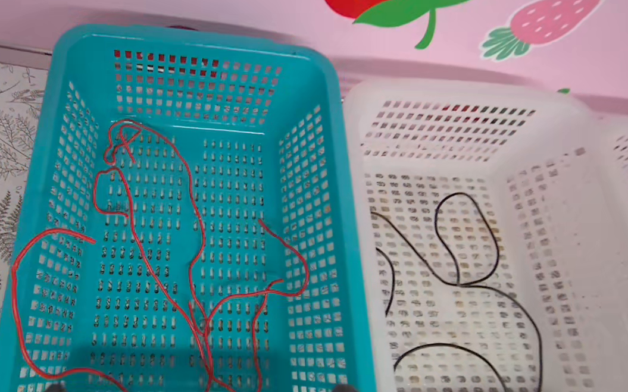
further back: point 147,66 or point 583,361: Point 583,361.
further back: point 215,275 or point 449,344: Point 449,344.
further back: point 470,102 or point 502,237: Point 502,237.
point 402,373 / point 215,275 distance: 19.9 centimeters.
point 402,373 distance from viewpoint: 42.9 centimeters.
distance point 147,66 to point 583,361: 49.1 centimeters.
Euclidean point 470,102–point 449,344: 22.5 centimeters.
